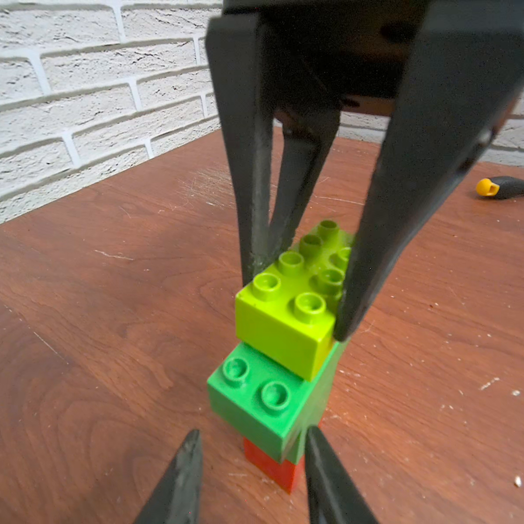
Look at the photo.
(1) What's the left-right separation from the fingertips to the lime brick at pixel [287, 304], in meters? Roughly is fine. Answer in JSON. Use signs: + is right.
Solution: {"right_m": 0.01}
(2) Up or down relative to the camera picture to get the arm pointing at the lime brick at pixel [287, 304]? Answer in JSON.
Solution: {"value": "up"}
